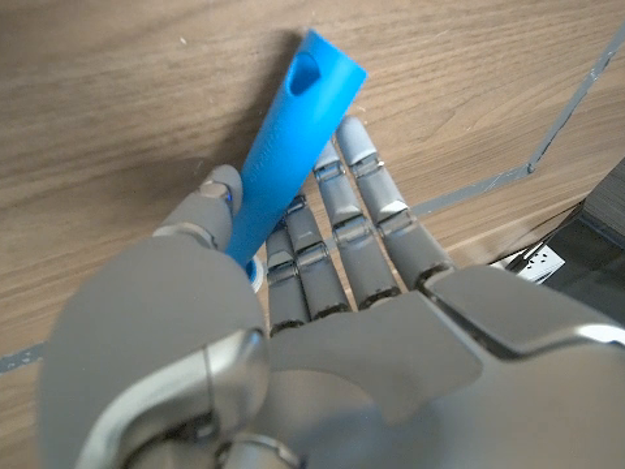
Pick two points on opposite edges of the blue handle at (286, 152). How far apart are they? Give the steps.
Real size ≈ 2.4 cm
Edges: (256, 137), (312, 166)
Size in pixels = √((312 - 256)² + (166 - 137)²) = 63 px
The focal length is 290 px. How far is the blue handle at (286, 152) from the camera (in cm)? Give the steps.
Distance = focal length × real size / size in pixels = 290 × 2.4 / 63 = 11.0 cm
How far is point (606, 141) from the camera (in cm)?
28.9
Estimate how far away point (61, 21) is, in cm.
9.1
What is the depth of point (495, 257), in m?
0.380
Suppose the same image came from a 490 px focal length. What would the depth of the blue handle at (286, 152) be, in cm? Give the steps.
Distance = focal length × real size / size in pixels = 490 × 2.4 / 63 = 18.7 cm
